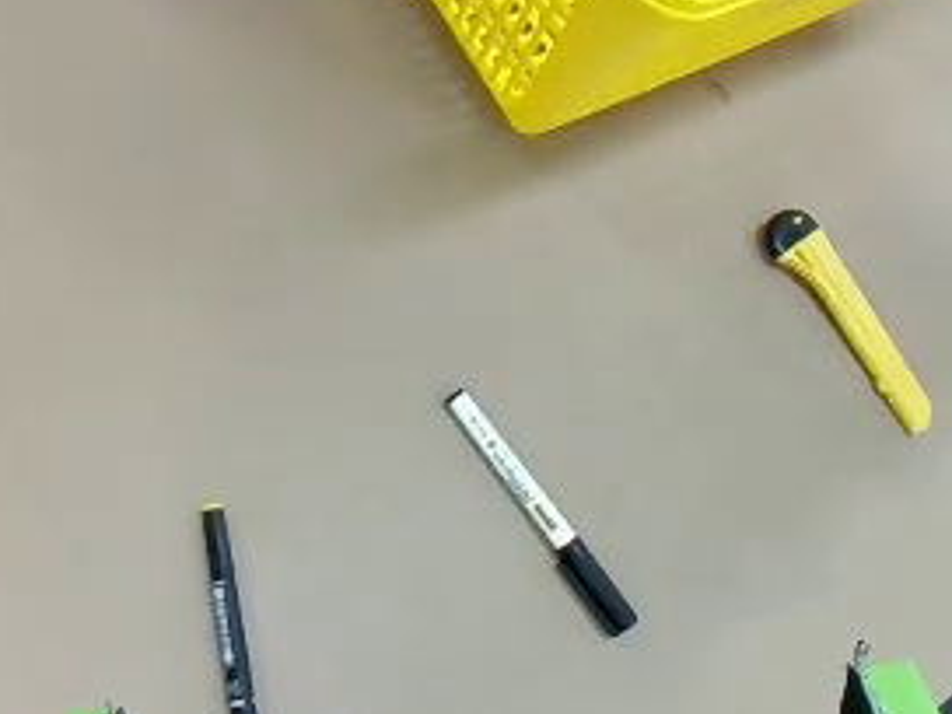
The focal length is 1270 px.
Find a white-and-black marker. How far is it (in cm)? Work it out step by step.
Pixel: (575, 558)
Edges: (451, 394), (626, 631)
Apparent size = √((626 - 451)² + (631 - 394)²) = 295 px
Real size ≈ 13.8 cm
Distance = focal length × real size / apparent size = 1270 × 13.8 / 295 = 59.4 cm
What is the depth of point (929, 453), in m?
0.67
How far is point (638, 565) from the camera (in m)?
0.59
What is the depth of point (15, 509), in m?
0.52
